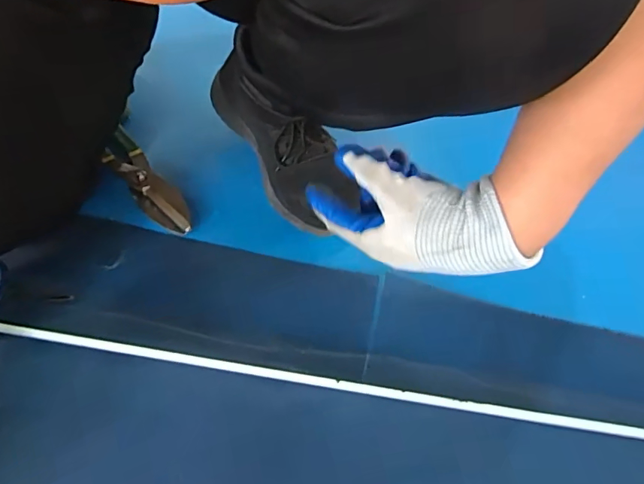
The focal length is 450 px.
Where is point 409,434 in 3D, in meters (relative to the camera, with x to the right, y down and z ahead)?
(0.085, 0.187, 0.427)

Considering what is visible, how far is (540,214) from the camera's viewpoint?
271 millimetres

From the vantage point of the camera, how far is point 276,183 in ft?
1.610

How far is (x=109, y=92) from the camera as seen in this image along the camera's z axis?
43.7 cm

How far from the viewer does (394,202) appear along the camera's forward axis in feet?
0.991

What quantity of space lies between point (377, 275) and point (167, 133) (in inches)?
12.52

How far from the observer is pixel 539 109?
26.9 cm

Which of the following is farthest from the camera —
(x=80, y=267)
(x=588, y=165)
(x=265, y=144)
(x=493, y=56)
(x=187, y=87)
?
(x=187, y=87)

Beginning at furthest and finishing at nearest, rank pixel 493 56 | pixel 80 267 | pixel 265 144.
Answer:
pixel 265 144 → pixel 80 267 → pixel 493 56

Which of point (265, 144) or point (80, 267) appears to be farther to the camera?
point (265, 144)

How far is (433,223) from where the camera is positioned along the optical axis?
0.284 meters

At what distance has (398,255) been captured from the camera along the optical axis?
30.8cm

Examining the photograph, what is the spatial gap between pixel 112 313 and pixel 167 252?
8.3 cm

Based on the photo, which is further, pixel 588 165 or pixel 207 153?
pixel 207 153

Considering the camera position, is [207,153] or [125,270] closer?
[125,270]

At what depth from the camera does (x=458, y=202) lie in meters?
0.279

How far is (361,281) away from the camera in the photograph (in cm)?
45.2

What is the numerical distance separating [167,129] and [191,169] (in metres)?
0.055

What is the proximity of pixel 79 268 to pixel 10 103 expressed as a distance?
15.2cm

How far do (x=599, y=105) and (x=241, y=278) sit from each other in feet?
1.144

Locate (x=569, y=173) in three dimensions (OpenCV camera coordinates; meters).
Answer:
(0.147, -0.041, 0.261)

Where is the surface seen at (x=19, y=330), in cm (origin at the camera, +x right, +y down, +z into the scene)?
(-24.1, 7.1, 36.7)

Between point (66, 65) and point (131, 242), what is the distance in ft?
0.555
